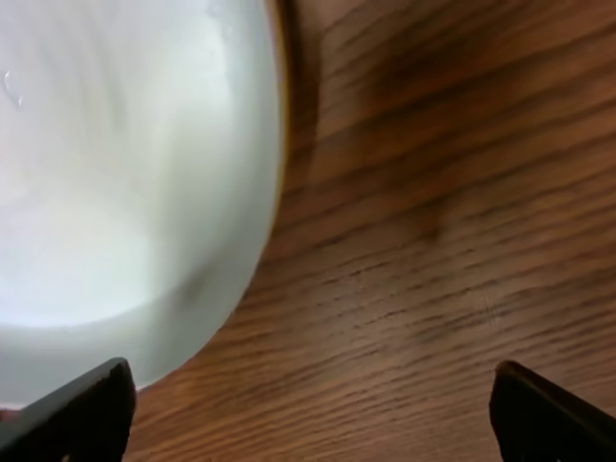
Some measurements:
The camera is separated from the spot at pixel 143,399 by 164mm.
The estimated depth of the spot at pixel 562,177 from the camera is 107mm.
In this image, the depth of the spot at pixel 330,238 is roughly 123mm.
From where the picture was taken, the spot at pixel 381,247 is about 122mm away.
